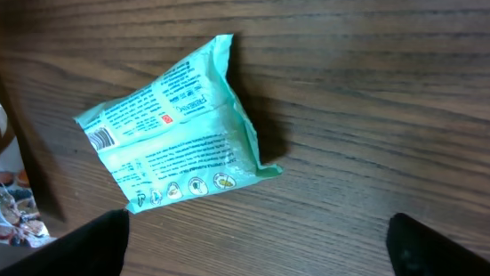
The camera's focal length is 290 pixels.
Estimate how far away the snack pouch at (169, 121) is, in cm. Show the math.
True span ≈ 6.9 cm
Edge pixels: (154, 81), (197, 196)
Apparent span = sqrt((197 - 154)^2 + (196 - 81)^2) = 123 px
Distance from the camera = focal length * true span / apparent span = 290 * 6.9 / 123 = 16.3 cm
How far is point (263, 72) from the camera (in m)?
0.151
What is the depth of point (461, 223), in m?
0.148
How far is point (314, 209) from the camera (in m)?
0.173
